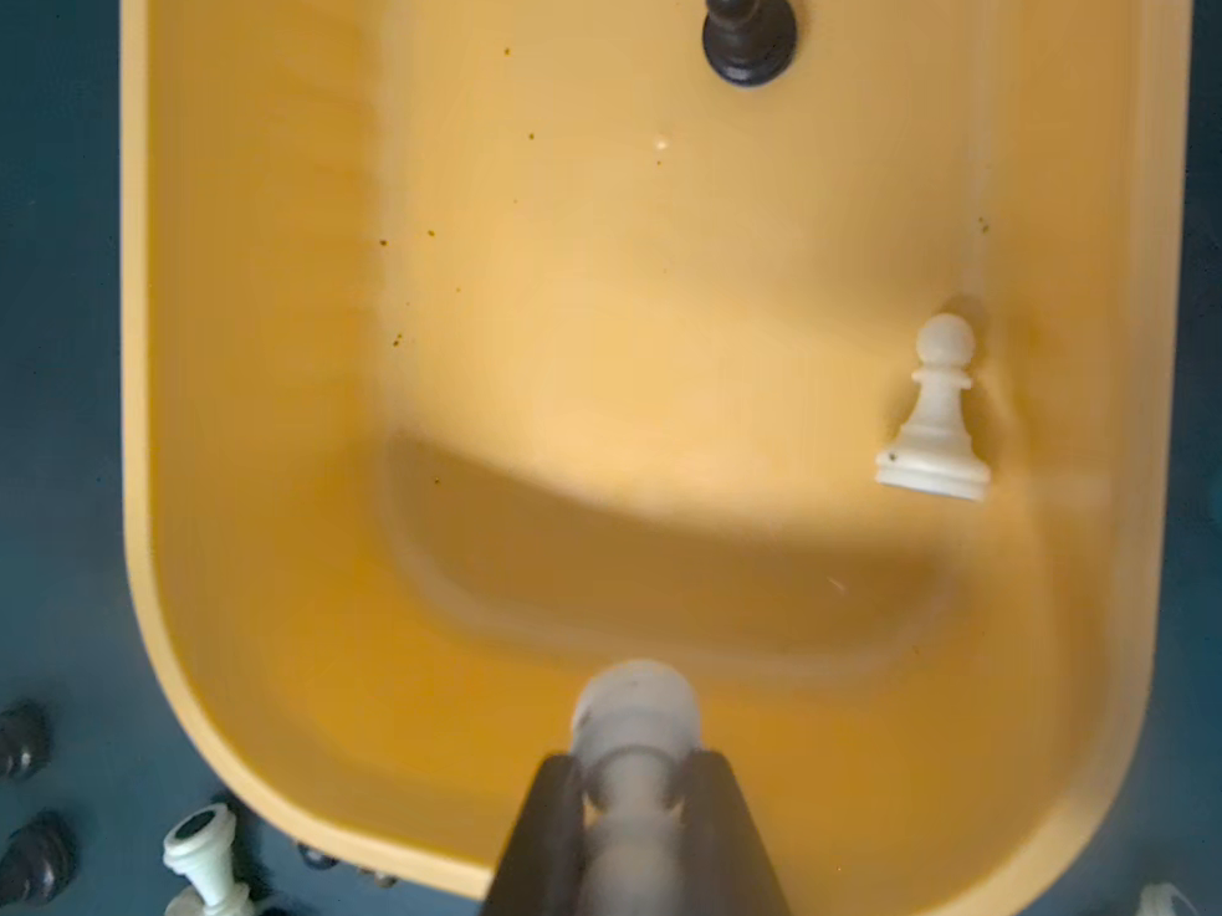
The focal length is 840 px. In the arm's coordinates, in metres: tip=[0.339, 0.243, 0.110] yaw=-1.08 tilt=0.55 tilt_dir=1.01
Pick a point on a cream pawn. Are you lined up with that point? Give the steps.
Cream pawn: at (634, 719)
Going straight down, the gripper lands at: (732, 588)
Gap right in the picture ~ 0.004 m
Gap up in the picture ~ 0.012 m, ignoring height (the point only appears below the landing spot because of the viewpoint)
Picture right, in the arm's axes = (cos(yaw), sin(yaw)) = (cos(-1.08), sin(-1.08)) = (0.471, -0.882)
Picture up, in the arm's axes = (-sin(yaw), cos(yaw)) = (0.882, 0.471)
Move = gap right * picture right + gap up * picture up = 0.004 * (0.471, -0.882) + 0.012 * (0.882, 0.471) = (0.012, 0.002) m
New position = tip + move = (0.339, 0.243) + (0.012, 0.002) = (0.351, 0.245) m
Distance to move = sqrt(0.012**2 + 0.002**2) = 0.012 m
Lined up (within 0.02 m)? 0.012 < 0.02, so yes
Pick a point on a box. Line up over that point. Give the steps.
Box: at (136, 247)
Going straight down, the gripper lands at: (732, 588)
Gap right in the picture ~ -0.095 m
Gap up in the picture ~ 0.064 m
Picture right, in the arm's axes = (cos(yaw), sin(yaw)) = (cos(-1.08), sin(-1.08)) = (0.471, -0.882)
Picture up, in the arm's axes = (-sin(yaw), cos(yaw)) = (0.882, 0.471)
Move = gap right * picture right + gap up * picture up = -0.095 * (0.471, -0.882) + 0.064 * (0.882, 0.471) = (0.012, 0.114) m
New position = tip + move = (0.339, 0.243) + (0.012, 0.114) = (0.351, 0.357) m
Distance to move = sqrt(0.012**2 + 0.114**2) = 0.115 m
Already lined up (within 0.02 m)? 0.115 >= 0.02, so no
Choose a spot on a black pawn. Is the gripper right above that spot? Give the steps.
Black pawn: at (747, 29)
Going straight down, the gripper lands at: (732, 588)
Gap right in the picture ~ 0.004 m
Gap up in the picture ~ 0.108 m
Picture right, in the arm's axes = (cos(yaw), sin(yaw)) = (cos(-1.08), sin(-1.08)) = (0.471, -0.882)
Picture up, in the arm's axes = (-sin(yaw), cos(yaw)) = (0.882, 0.471)
Move = gap right * picture right + gap up * picture up = 0.004 * (0.471, -0.882) + 0.108 * (0.882, 0.471) = (0.097, 0.047) m
New position = tip + move = (0.339, 0.243) + (0.097, 0.047) = (0.436, 0.290) m
Distance to move = sqrt(0.097**2 + 0.047**2) = 0.108 m
Lined up (within 0.02 m)? 0.108 >= 0.02, so no
